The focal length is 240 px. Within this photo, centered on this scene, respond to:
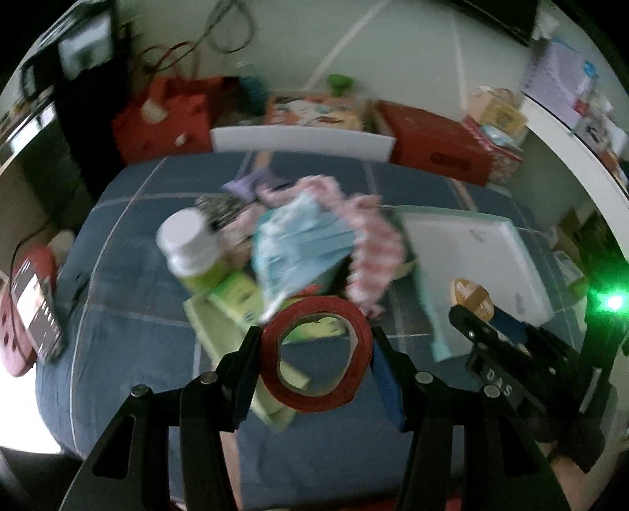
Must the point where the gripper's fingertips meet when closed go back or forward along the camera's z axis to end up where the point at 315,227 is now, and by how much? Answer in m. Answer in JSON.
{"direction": "forward", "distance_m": 0.073}

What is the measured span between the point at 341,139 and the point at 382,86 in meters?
0.368

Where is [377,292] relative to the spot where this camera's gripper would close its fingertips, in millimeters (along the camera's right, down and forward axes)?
(59, -14, 87)

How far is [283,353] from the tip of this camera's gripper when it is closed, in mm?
135

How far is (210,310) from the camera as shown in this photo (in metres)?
0.255

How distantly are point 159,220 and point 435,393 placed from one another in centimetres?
39.8

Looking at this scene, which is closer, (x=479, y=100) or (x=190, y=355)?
(x=190, y=355)

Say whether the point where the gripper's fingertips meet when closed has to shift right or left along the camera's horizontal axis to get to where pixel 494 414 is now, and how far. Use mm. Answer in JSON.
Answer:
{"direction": "right", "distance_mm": 56}

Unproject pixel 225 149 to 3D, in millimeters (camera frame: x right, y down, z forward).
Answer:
(-199, -273, 472)

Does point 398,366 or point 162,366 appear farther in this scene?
point 162,366

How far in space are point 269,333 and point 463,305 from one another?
172mm

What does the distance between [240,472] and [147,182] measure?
1.622 ft

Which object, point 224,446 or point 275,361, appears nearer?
point 275,361

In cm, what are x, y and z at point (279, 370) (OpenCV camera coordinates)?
(-1.6, 4.7, 10.7)

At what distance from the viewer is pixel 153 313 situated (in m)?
0.253

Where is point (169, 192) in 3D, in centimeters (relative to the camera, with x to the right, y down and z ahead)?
(-25.3, -13.8, 35.6)

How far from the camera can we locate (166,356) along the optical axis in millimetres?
230

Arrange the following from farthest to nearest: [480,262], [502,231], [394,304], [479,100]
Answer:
[479,100], [502,231], [480,262], [394,304]

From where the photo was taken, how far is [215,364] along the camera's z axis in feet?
0.761

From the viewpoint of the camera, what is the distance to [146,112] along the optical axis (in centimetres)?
36.2

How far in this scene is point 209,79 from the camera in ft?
1.337

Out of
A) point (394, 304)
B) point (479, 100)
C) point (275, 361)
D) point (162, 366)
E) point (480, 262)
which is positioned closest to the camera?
point (275, 361)

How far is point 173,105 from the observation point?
1.225ft

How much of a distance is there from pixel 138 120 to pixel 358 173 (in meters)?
0.530

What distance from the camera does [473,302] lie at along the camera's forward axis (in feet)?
0.607

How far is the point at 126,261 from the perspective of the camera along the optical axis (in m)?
0.277

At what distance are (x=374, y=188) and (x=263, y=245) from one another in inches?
11.24
